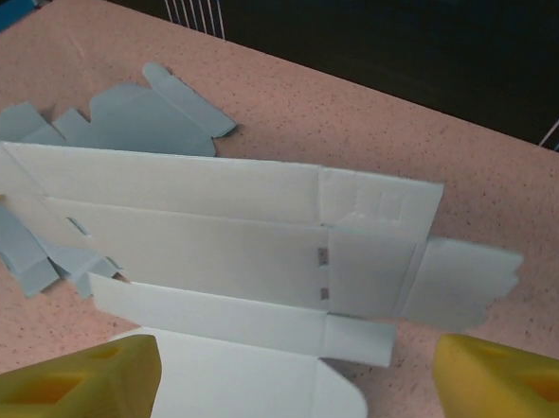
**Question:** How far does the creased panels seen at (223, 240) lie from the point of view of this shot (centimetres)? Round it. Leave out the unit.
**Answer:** 20

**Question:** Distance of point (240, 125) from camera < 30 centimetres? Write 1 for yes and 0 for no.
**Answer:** 0

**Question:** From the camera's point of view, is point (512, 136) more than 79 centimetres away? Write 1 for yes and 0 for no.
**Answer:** 0

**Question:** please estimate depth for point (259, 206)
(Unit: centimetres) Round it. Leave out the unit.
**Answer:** 17

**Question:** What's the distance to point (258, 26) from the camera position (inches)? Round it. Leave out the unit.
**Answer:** 22

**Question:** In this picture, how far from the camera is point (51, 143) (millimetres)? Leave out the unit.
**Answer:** 511

